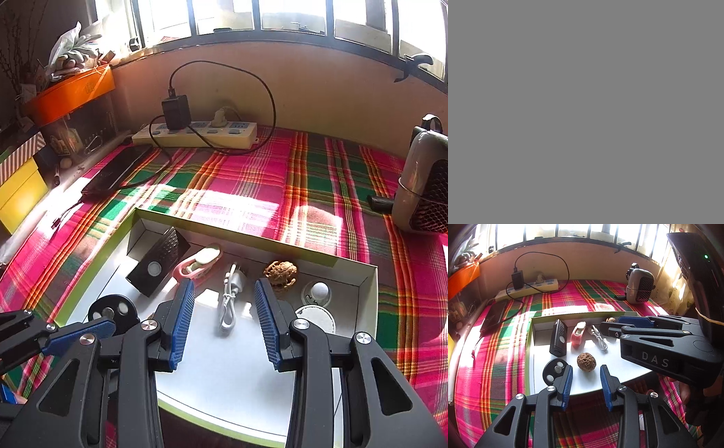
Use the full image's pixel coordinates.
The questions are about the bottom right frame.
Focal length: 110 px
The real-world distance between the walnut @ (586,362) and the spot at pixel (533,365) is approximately 3.4 inches.
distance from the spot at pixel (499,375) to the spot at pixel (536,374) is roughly 3.1 inches
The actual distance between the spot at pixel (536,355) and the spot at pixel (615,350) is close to 5.7 inches.
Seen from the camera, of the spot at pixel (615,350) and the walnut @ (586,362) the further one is the spot at pixel (615,350).
